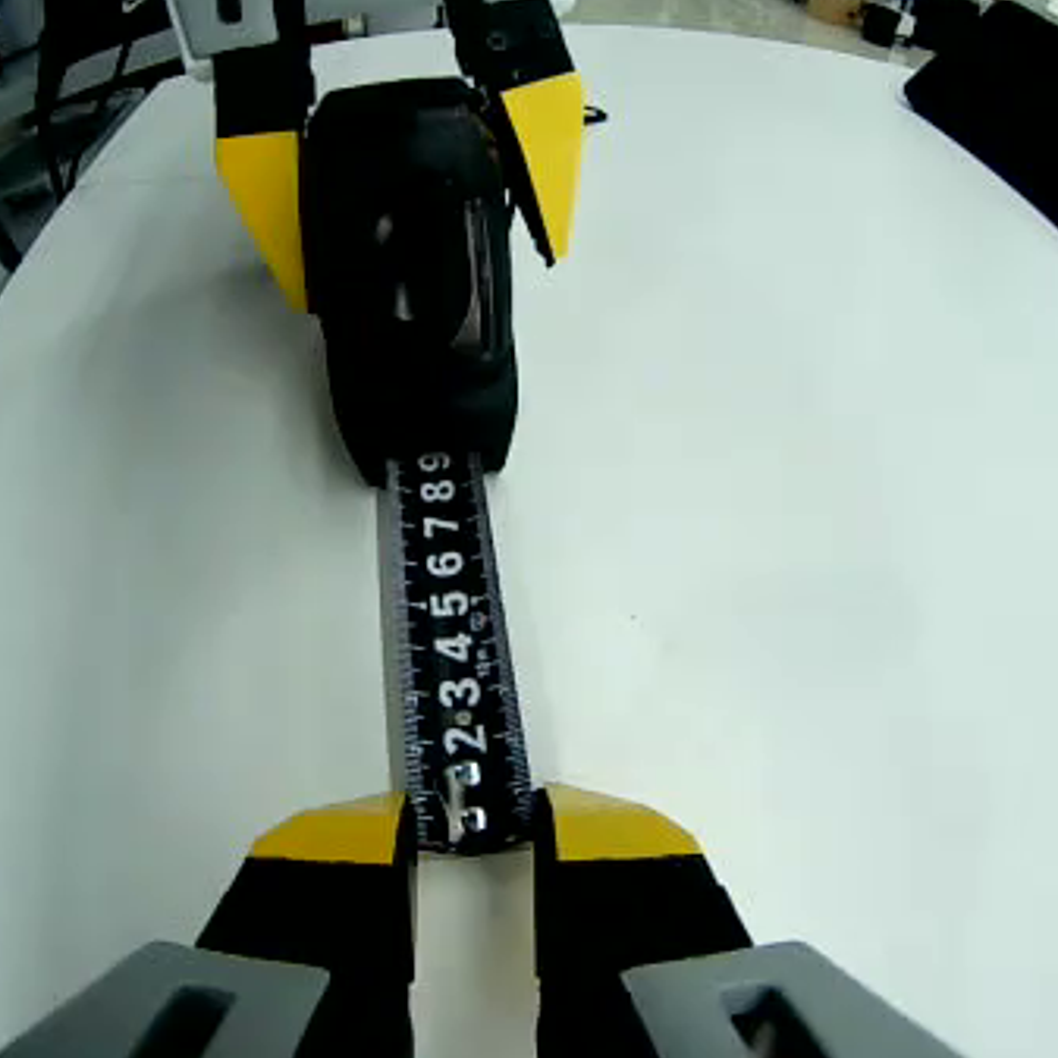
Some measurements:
**Does the numbered blade measure less than 0.041 m from side to side? (yes/no)**
Yes.

